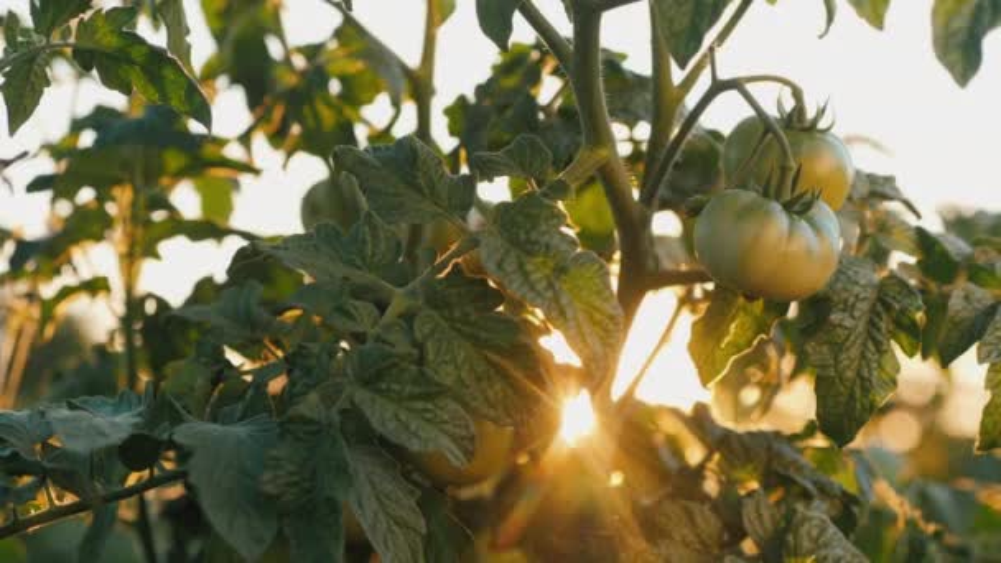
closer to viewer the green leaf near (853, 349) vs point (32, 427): point (32, 427)
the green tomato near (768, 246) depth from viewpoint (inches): 32
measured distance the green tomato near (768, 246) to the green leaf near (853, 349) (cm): 9
